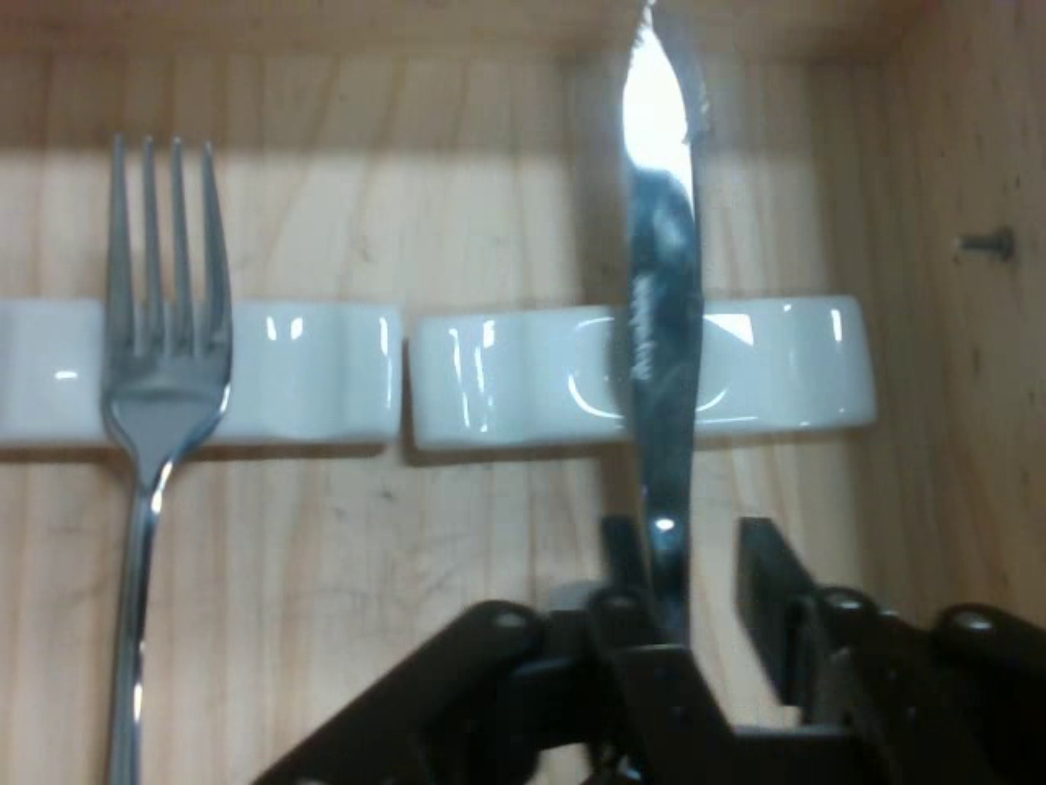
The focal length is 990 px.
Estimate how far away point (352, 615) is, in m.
0.230
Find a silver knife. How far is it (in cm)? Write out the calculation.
Position in the image: (666, 301)
Edge pixels: (630, 321), (701, 321)
Size in pixels = 701 - 630 = 71 px
Actual size ~ 1.8 cm
Distance = focal length * actual size / size in pixels = 990 * 1.8 / 71 = 25.1 cm
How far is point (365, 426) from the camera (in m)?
0.228
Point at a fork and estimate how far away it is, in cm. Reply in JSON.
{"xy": [169, 358], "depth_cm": 22.1}
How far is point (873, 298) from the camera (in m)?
0.259
